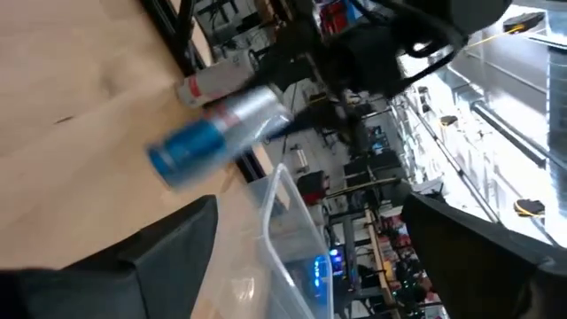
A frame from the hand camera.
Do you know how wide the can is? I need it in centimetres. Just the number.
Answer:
4.8
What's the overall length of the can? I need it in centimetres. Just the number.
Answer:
13.1
